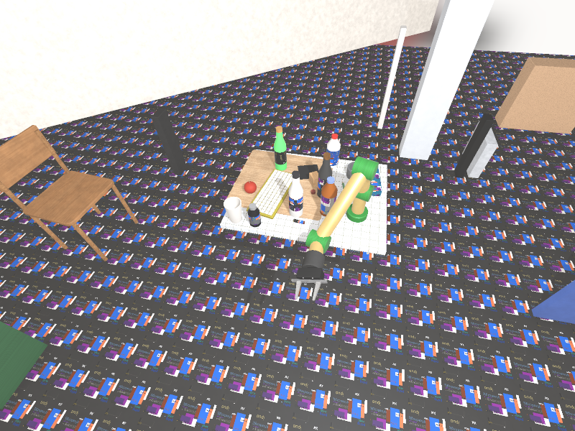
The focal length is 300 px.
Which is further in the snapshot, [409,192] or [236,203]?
[409,192]

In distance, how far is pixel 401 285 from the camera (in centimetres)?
204.3

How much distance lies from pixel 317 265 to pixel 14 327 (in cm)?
215.6

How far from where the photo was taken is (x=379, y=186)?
1365 millimetres

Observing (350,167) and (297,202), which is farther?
(350,167)

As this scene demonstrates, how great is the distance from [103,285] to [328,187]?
72.21 inches

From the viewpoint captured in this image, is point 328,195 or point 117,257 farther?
point 117,257

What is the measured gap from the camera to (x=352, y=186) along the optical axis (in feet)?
3.445

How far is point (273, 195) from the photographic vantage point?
4.514 feet

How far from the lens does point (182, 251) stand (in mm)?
2277

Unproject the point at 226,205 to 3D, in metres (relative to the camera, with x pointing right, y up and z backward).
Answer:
(-0.258, 0.044, -1.257)

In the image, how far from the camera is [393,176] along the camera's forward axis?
9.075 ft

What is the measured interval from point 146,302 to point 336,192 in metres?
1.565

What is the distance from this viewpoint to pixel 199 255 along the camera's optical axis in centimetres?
224.8

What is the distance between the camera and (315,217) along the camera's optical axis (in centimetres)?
130.3

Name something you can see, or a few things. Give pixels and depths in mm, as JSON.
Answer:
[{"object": "cup", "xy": [235, 212], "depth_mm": 1231}, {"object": "tile", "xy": [306, 170], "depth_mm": 1504}, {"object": "bottle", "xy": [328, 196], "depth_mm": 1207}]

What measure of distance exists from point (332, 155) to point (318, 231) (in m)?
0.514

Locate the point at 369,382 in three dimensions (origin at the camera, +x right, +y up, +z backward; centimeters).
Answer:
(45.8, -93.8, -166.3)
